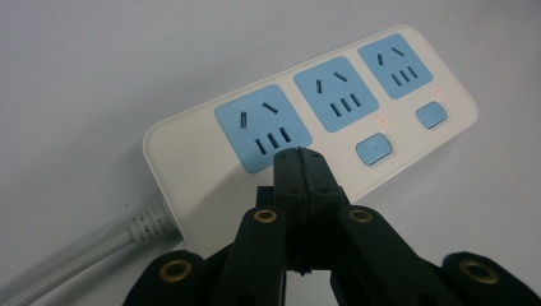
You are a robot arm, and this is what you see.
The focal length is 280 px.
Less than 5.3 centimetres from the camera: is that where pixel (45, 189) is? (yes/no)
no

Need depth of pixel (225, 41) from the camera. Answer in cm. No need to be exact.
17 centimetres

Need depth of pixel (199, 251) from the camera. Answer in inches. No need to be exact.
4 inches

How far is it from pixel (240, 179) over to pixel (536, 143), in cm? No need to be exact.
21 centimetres

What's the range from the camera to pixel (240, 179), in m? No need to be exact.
0.11 metres

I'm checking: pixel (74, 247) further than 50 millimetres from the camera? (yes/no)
yes

